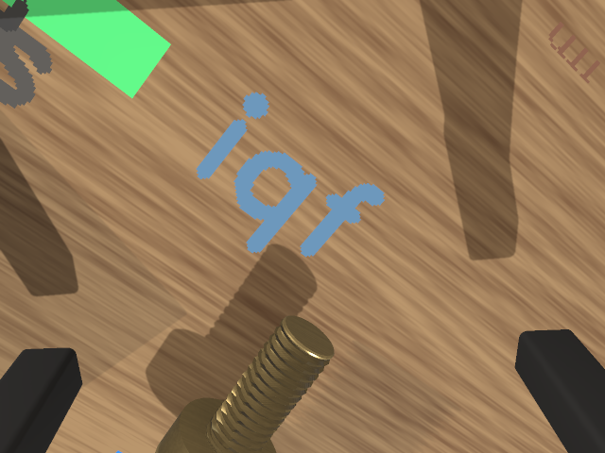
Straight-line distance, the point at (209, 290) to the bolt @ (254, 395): 0.023 metres.
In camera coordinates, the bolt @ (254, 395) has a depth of 0.100 metres.
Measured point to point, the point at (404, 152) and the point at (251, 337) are 0.049 metres apart.
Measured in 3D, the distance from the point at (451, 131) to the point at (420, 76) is 0.012 metres.
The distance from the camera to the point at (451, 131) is 0.103 metres.
